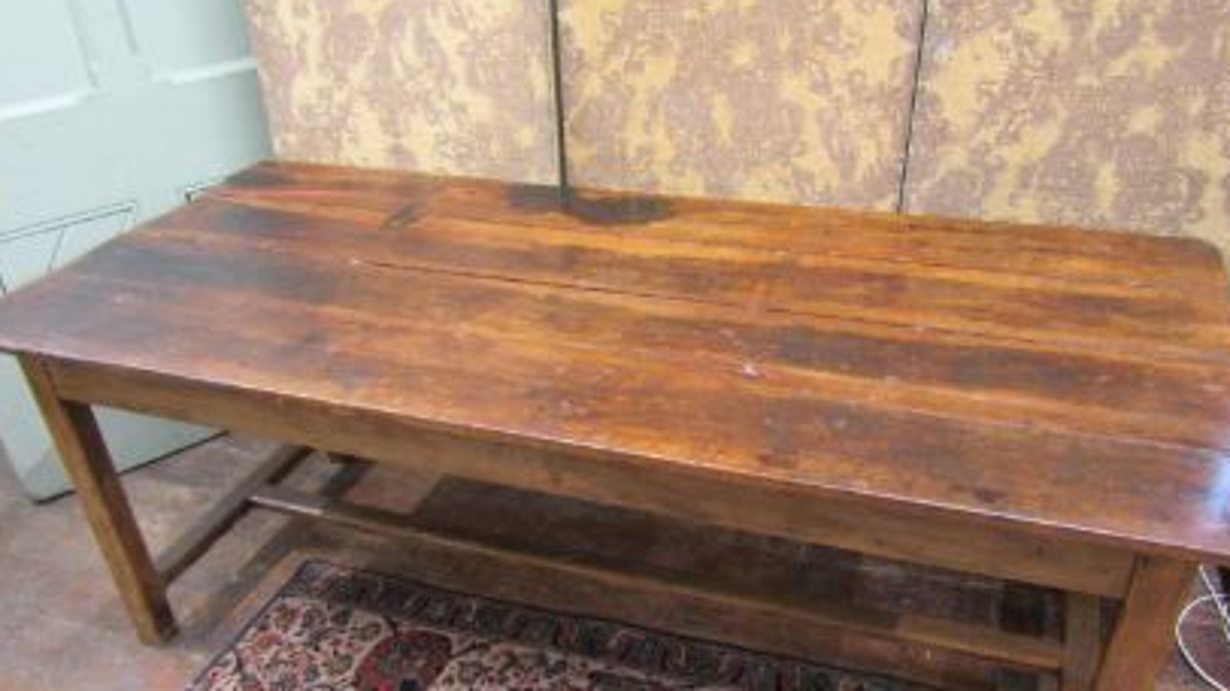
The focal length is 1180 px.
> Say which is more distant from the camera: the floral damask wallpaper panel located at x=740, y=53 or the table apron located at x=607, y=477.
The floral damask wallpaper panel.
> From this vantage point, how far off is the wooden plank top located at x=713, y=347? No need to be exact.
73 in.
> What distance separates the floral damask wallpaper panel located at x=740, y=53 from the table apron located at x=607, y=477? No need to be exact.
42 in.
